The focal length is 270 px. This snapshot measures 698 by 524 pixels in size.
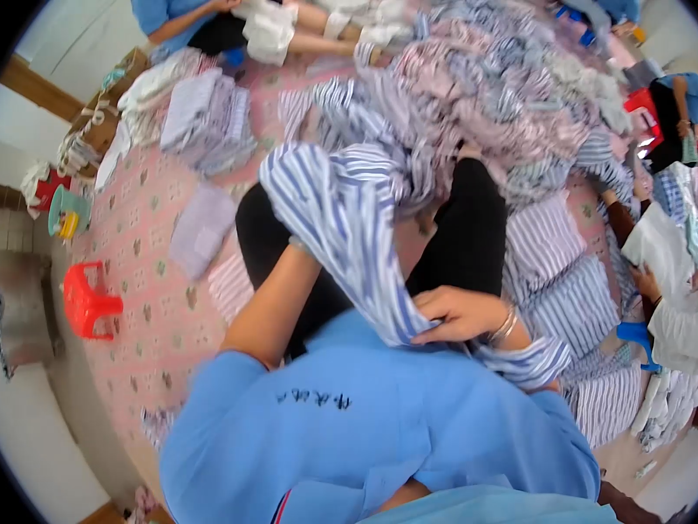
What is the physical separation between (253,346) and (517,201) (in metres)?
0.890

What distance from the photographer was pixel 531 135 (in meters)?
0.595

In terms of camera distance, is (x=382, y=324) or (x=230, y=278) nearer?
(x=382, y=324)

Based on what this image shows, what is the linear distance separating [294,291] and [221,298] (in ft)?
1.944

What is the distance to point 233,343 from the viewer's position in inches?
13.50

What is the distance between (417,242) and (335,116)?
46.2 centimetres

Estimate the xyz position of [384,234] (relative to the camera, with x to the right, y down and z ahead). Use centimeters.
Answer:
(4.3, -3.4, 32.1)

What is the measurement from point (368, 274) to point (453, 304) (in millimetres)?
105

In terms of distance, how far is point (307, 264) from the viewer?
0.375 metres

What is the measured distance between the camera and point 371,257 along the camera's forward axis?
12.15 inches

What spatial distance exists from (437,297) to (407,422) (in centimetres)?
15.6

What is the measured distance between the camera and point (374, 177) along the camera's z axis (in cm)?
35.9

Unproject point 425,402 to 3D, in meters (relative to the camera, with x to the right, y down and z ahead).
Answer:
(0.067, 0.126, 0.209)

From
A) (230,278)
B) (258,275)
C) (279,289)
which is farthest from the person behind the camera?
(230,278)

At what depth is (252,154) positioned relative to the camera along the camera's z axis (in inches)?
34.49

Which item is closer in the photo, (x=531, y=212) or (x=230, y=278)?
(x=531, y=212)

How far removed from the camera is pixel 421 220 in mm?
810

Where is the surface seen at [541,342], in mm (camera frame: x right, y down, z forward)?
(280, 118, 304)

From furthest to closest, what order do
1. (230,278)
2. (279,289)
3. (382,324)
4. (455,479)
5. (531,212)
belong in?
(230,278) > (531,212) > (279,289) > (382,324) > (455,479)

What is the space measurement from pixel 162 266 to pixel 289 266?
0.842 m

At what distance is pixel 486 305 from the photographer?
29.5cm

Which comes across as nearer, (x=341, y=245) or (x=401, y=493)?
(x=401, y=493)

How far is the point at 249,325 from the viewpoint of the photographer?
0.344 m
